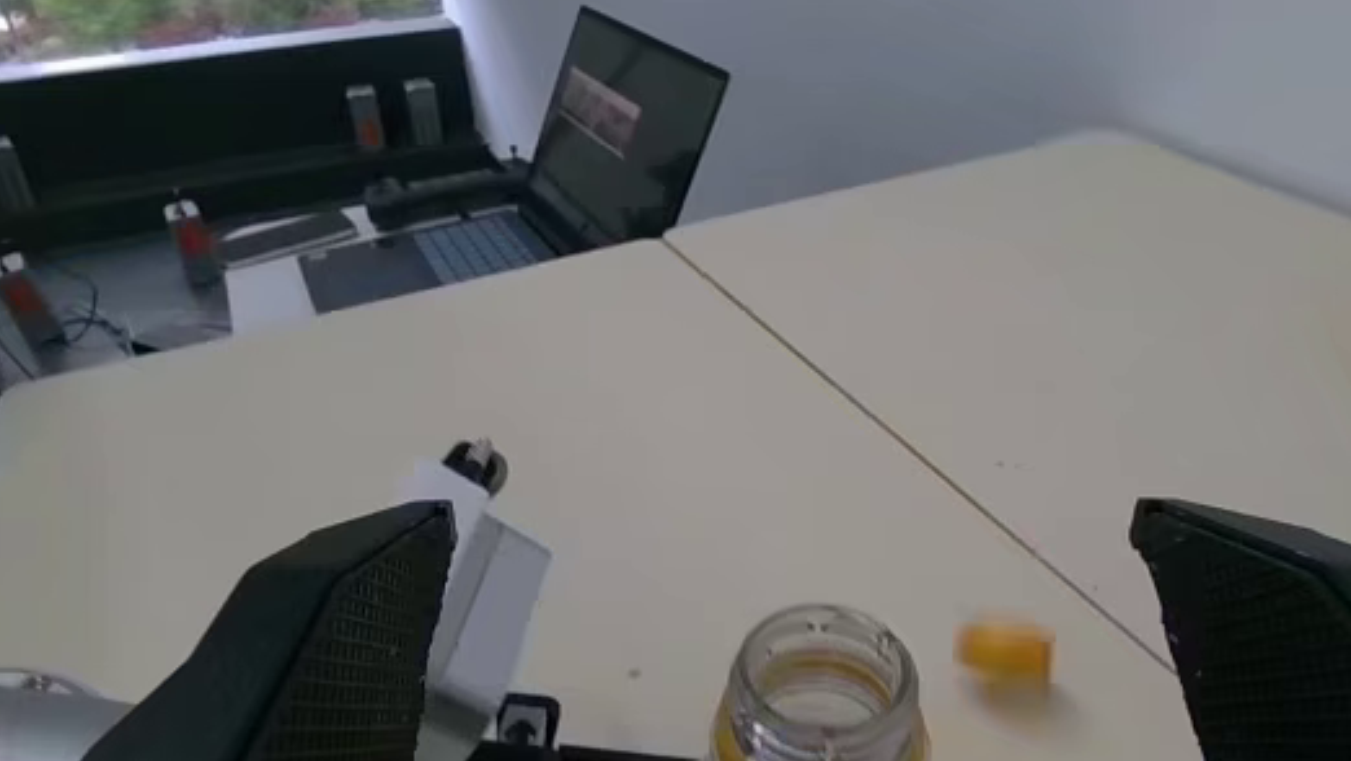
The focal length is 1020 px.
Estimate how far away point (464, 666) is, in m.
0.15
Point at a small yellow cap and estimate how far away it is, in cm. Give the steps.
Pixel: (995, 648)
Edge pixels: (956, 645), (1051, 655)
Size in pixels = sqrt((1051 - 956)^2 + (655 - 645)^2) = 96 px
Actual size: about 3.2 cm
Depth = focal length * actual size / size in pixels = 1020 * 3.2 / 96 = 34.0 cm
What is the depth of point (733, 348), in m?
0.56
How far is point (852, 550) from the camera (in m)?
0.41
